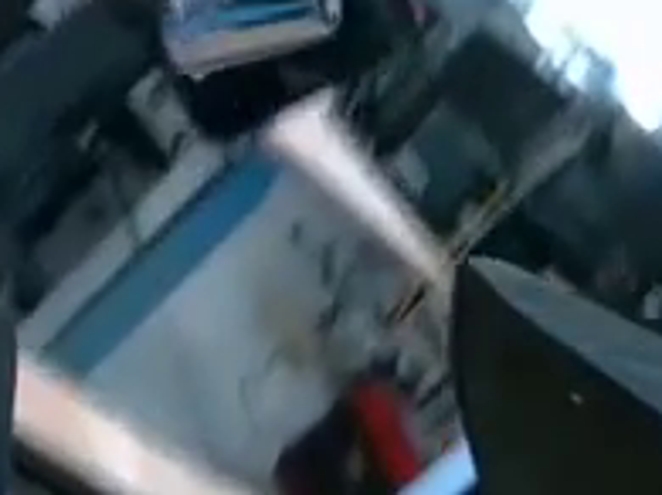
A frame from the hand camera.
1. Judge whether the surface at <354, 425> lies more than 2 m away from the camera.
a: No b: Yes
b
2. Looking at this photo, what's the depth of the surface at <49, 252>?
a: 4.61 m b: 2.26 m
b
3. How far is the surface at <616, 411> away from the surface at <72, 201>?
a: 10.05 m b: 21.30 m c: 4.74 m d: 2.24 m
d
